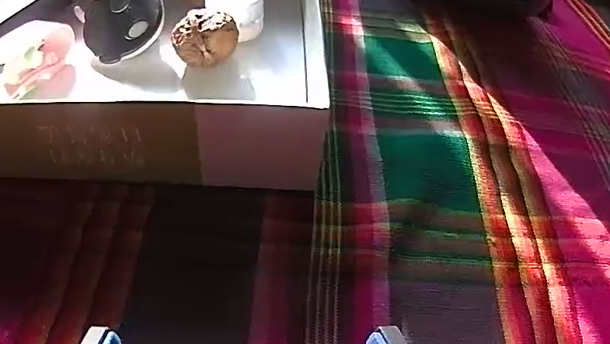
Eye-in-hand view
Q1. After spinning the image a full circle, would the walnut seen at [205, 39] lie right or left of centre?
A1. Left.

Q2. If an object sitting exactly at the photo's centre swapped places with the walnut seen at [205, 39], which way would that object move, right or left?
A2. Left.

